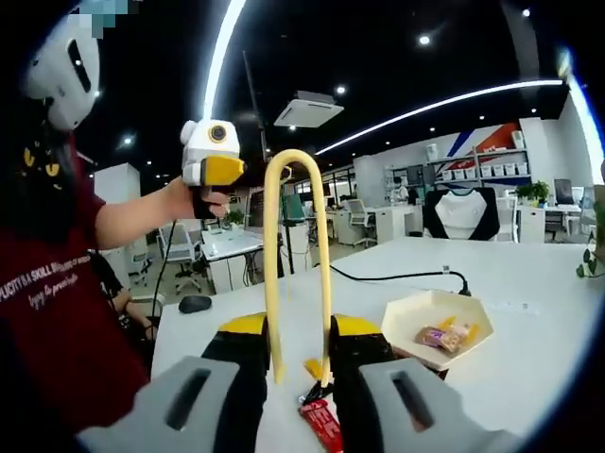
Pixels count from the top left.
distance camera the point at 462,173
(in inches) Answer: About 130in
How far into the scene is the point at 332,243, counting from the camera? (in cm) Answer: About 449cm
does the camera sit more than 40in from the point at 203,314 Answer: No
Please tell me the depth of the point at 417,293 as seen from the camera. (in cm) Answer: About 40cm
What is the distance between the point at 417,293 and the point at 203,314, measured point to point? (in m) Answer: About 0.54m
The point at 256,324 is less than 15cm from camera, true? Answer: Yes
